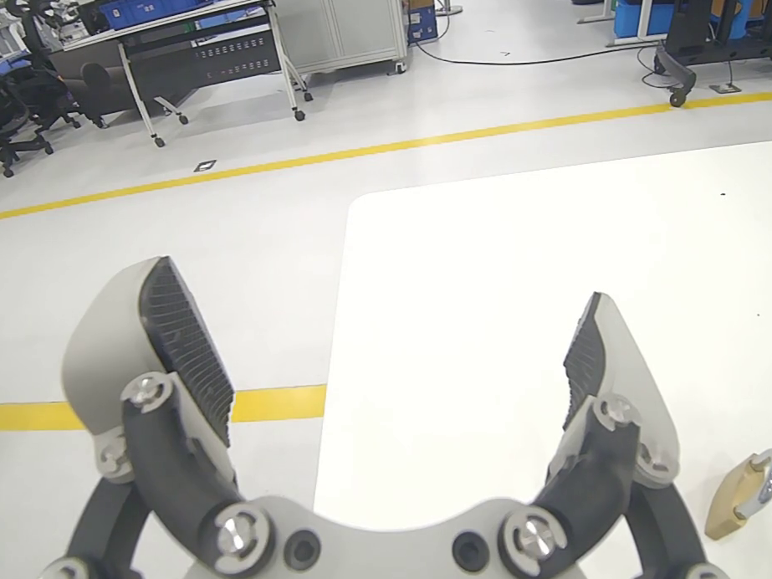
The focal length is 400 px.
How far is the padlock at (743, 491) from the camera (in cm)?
22.0
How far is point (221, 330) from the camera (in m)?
1.402
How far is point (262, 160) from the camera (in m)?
2.304
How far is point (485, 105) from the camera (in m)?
2.320
